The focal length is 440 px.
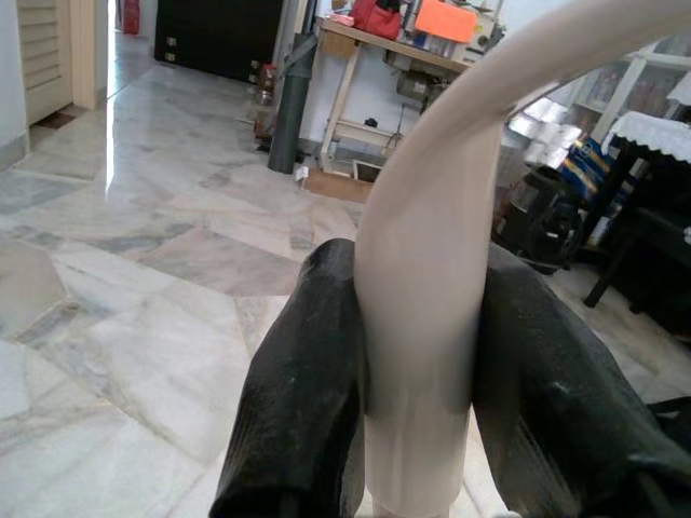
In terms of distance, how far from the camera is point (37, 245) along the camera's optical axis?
1.16 m

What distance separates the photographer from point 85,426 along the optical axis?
0.79 meters

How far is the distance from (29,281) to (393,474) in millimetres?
1232

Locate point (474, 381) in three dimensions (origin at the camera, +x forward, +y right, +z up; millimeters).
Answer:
(77, 22, -23)

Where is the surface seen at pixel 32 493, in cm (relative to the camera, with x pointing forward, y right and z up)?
(68.1, -49.6, -37.9)

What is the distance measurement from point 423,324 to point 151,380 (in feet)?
3.21

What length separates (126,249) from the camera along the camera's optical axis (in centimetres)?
125.9

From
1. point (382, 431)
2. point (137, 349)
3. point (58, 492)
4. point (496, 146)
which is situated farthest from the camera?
point (137, 349)

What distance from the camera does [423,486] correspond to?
0.293 feet

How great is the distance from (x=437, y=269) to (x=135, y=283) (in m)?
1.23

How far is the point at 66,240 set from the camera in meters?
1.22

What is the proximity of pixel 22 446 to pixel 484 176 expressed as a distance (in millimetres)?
946

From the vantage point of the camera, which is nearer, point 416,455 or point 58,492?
point 416,455

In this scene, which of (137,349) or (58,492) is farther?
(137,349)

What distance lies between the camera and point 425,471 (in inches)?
3.42

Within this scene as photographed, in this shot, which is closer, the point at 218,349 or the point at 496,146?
the point at 496,146

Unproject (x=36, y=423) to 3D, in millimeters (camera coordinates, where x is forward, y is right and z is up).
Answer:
(769, -557, -305)

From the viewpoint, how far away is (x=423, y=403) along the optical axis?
0.08 metres

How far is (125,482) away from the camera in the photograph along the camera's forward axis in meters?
0.73

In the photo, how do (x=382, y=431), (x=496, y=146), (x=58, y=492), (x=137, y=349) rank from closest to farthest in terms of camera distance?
(x=496, y=146) → (x=382, y=431) → (x=58, y=492) → (x=137, y=349)

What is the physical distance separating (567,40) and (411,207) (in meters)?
0.03

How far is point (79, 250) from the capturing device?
1.19 meters
